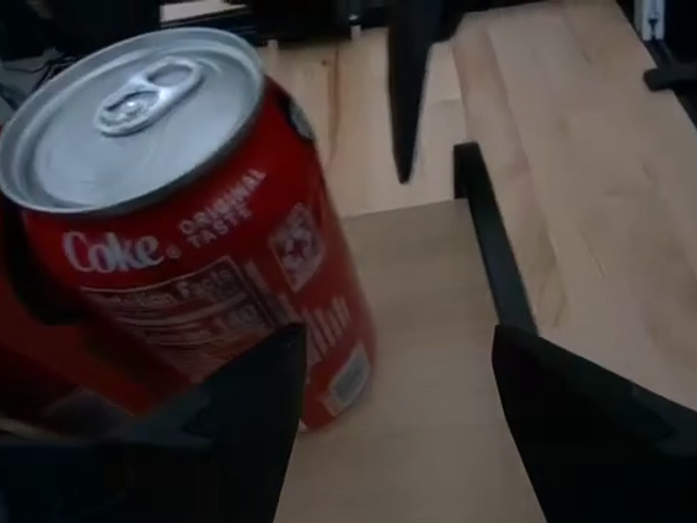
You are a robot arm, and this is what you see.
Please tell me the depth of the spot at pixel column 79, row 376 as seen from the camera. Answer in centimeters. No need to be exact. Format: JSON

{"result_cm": 14}

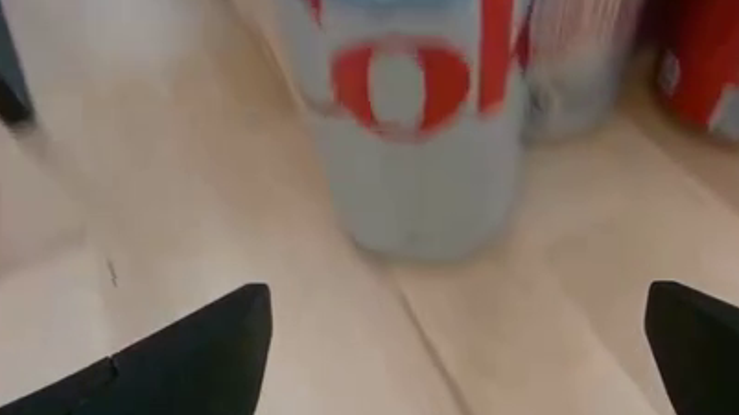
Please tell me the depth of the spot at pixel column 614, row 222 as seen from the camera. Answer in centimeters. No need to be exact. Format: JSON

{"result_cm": 21}

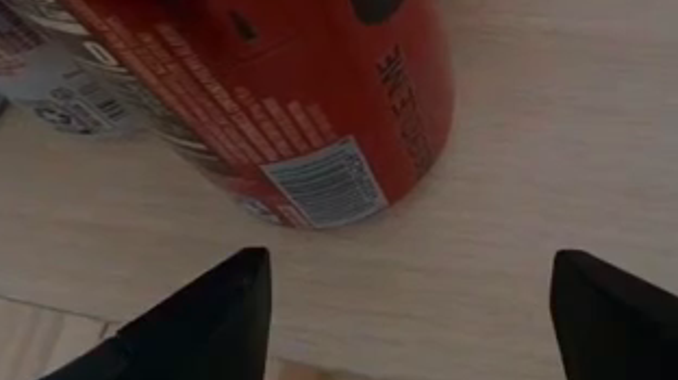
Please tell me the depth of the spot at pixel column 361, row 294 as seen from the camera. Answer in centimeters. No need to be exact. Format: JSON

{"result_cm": 17}

